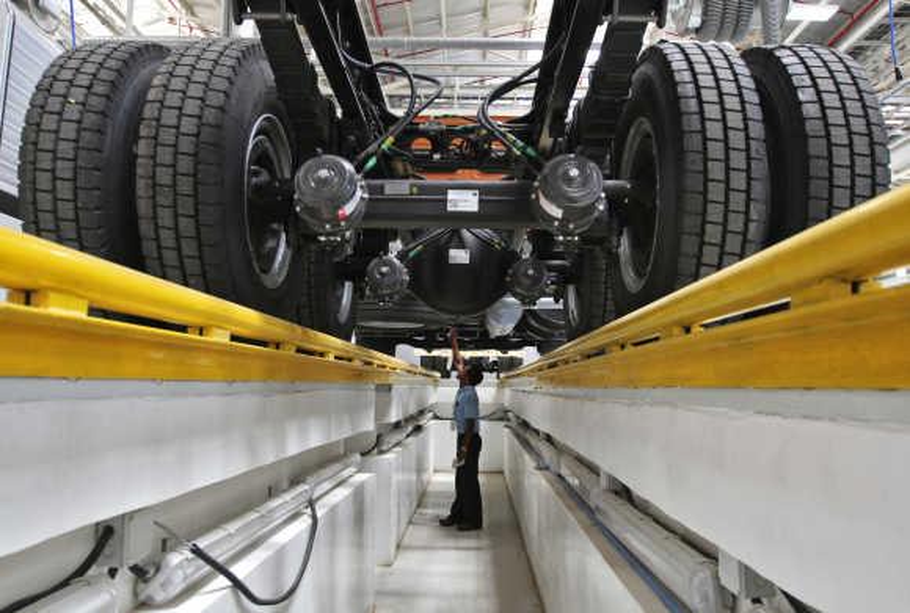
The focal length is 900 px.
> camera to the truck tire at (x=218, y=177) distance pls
12.3 ft
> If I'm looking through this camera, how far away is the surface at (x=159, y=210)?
12.1 ft
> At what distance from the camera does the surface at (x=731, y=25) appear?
16.7 ft
